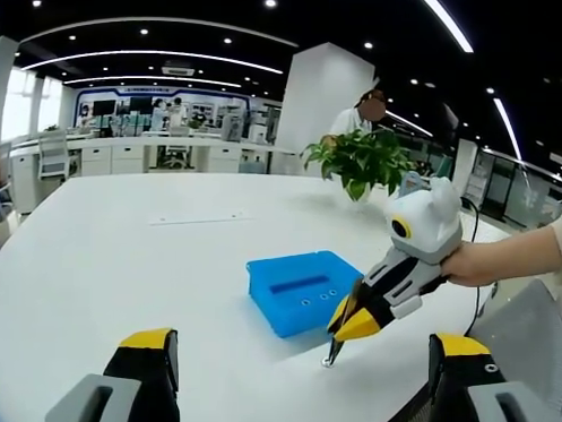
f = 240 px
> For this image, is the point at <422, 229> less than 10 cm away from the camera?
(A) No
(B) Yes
A
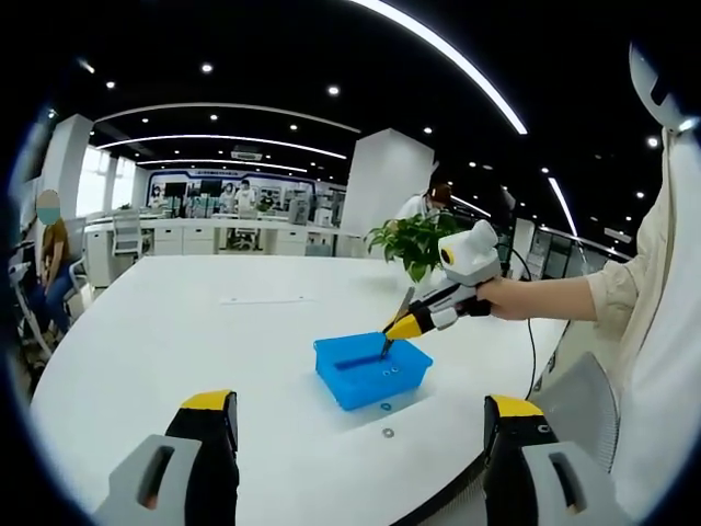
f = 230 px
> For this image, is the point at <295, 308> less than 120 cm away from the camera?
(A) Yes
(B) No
A
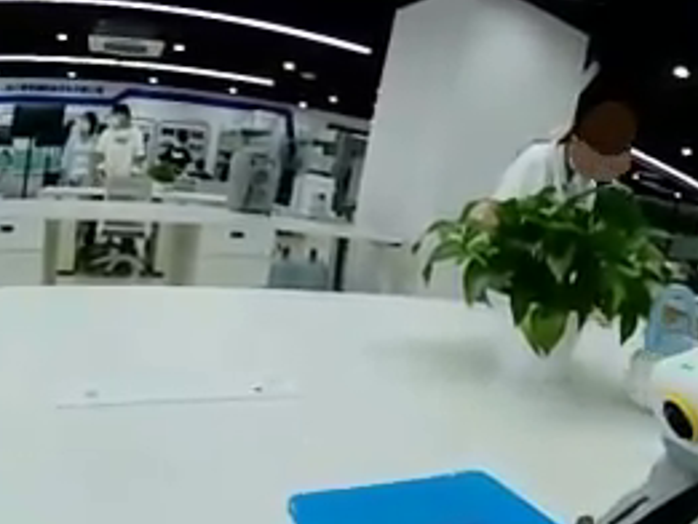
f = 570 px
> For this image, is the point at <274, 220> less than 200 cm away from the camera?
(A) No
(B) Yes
A
